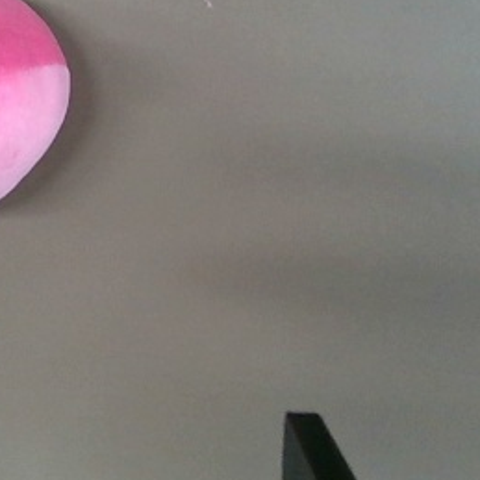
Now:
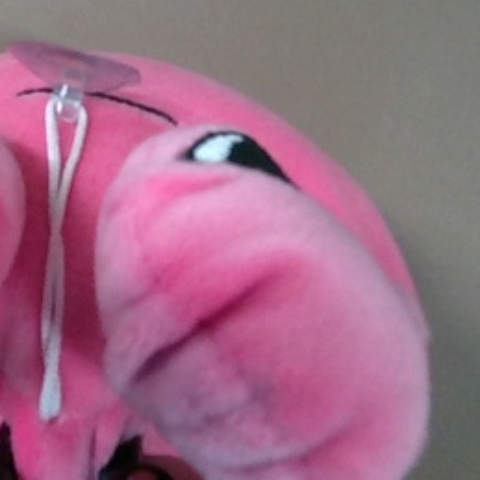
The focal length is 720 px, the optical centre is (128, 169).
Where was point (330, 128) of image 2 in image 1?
out of view
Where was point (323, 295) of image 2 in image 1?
out of view
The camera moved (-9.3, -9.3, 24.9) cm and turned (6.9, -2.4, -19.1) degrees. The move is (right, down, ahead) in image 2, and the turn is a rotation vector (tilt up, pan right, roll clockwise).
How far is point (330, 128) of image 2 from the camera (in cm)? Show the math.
Match in image 1: out of view, so can't triangulate
Estimated depth ≈ 26.1 cm
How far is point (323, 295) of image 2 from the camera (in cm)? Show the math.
Match in image 1: out of view, so can't triangulate
Estimated depth ≈ 10.0 cm
